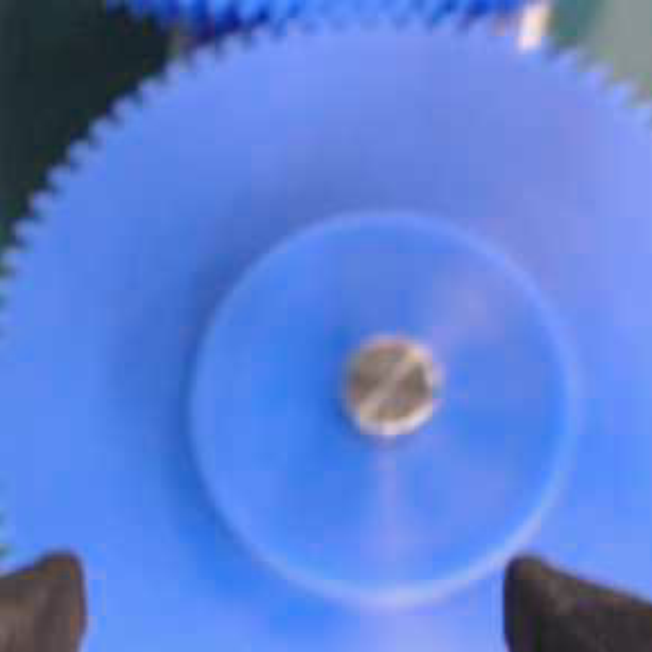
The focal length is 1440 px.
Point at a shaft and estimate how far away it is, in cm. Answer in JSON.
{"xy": [390, 383], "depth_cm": 19.7}
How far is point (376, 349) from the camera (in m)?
0.197
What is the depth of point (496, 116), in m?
0.217
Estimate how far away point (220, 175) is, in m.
0.216
